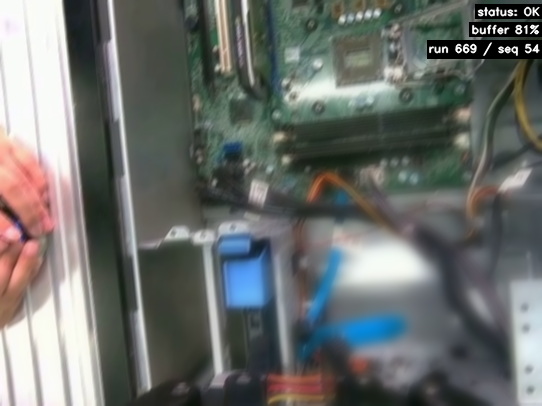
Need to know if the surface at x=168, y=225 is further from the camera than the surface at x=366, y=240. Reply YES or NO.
NO
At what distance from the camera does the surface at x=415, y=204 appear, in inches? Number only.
12.7
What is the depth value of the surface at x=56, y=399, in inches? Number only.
16.5
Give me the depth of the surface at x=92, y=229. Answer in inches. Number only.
8.1
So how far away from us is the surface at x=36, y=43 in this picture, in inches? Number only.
16.3
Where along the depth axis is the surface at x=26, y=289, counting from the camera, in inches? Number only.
16.9
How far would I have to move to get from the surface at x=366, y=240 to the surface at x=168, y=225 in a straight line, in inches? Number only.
7.0
